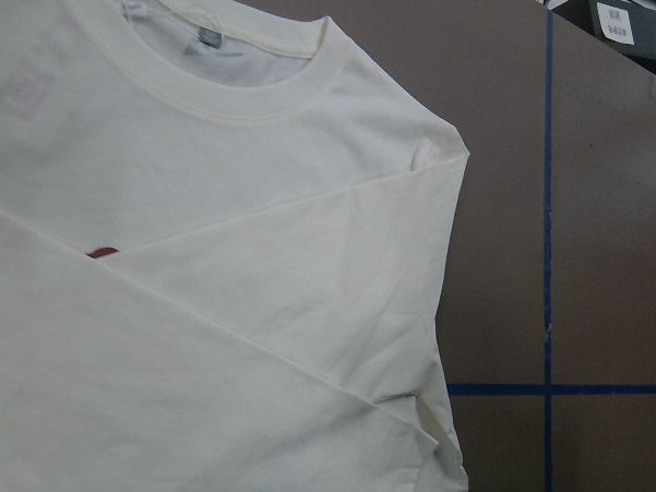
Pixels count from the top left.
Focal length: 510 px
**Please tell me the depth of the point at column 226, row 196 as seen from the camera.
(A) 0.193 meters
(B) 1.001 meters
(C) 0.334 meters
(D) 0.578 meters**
(C)

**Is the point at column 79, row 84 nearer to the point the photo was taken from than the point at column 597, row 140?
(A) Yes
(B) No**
(A)

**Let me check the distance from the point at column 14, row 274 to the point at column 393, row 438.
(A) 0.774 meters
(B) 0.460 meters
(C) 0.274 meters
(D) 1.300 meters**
(C)

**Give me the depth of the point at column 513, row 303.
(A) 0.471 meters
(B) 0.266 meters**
(A)

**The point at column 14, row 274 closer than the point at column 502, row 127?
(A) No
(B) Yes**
(B)

